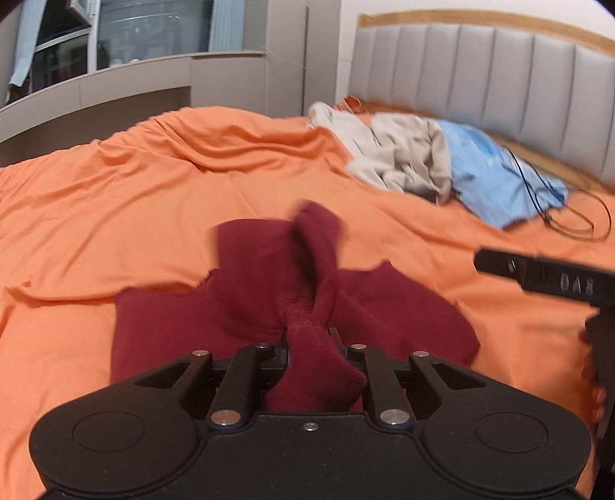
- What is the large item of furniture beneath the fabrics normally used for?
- Sleeping or resting
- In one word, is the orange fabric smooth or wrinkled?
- Wrinkled
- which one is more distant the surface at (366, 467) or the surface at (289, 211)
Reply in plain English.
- Given the surface at (366, 467) and the surface at (289, 211), the farther one from the lens is the surface at (289, 211).
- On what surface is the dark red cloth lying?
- The dark red cloth is lying on a bed covered with an orange sheet.
